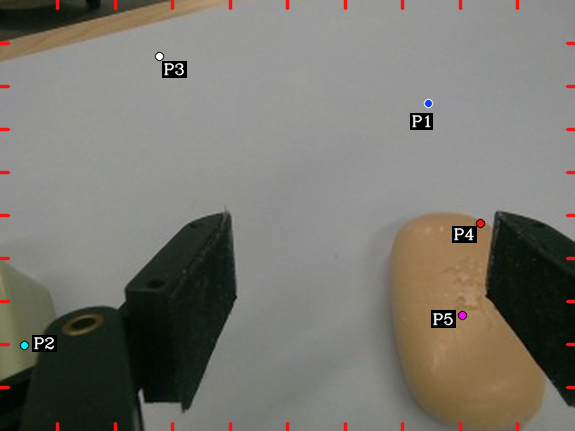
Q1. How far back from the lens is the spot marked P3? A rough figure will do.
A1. The depth at the spot marked P3 is 30 centimetres.

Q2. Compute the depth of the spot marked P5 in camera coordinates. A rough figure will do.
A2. The camera sees the spot marked P5 at a depth of 14 centimetres.

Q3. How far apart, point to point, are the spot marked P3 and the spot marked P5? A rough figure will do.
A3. A string stretched from the spot marked P3 to the spot marked P5 would measure 27 centimetres.

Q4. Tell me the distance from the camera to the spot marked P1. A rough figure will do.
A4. The spot marked P1 appears at a camera distance of 25 centimetres.

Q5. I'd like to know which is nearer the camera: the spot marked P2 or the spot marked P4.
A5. Out of the spot marked P2 and the spot marked P4, closest to the camera is the spot marked P2.

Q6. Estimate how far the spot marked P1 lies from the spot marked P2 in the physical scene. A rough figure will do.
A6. Going straight from the spot marked P2 to the spot marked P1 covers 25 centimetres.

